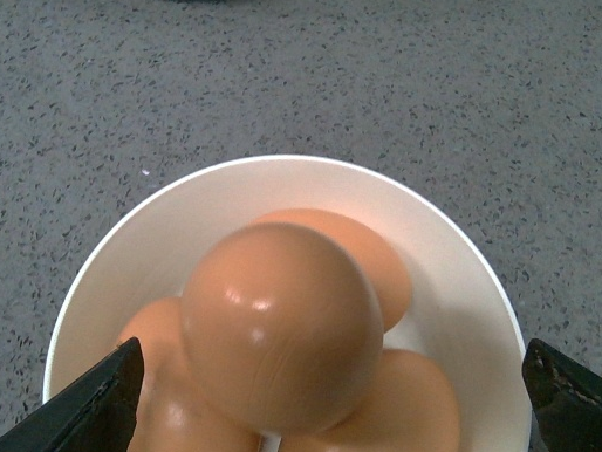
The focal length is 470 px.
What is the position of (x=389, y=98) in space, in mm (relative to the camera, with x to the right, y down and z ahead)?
(40, -57, 214)

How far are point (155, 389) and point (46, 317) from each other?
0.240 ft

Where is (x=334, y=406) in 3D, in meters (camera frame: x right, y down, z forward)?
(0.006, 0.034, 0.087)

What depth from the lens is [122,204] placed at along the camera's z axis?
0.180m

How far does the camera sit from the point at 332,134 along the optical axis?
202mm

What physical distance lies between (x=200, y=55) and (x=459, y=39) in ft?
0.419

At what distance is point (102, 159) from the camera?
19.1 cm

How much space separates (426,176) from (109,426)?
0.497 ft

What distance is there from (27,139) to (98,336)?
117 mm

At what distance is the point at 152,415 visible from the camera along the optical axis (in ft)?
0.344

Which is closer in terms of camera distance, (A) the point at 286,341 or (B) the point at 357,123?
(A) the point at 286,341

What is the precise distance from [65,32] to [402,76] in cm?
16.6

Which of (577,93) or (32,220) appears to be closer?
(32,220)

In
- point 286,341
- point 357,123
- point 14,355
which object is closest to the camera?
point 286,341

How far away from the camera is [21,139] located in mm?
195

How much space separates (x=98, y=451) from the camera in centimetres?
7.8

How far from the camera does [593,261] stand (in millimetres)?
177

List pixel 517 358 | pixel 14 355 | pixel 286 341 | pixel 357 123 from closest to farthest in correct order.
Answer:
pixel 286 341 → pixel 517 358 → pixel 14 355 → pixel 357 123

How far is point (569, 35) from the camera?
0.795ft

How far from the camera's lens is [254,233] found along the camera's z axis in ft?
0.276

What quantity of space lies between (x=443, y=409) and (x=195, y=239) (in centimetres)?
8.1

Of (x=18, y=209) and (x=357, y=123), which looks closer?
(x=18, y=209)

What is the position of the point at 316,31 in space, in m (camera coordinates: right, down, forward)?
(0.008, -0.097, 0.236)
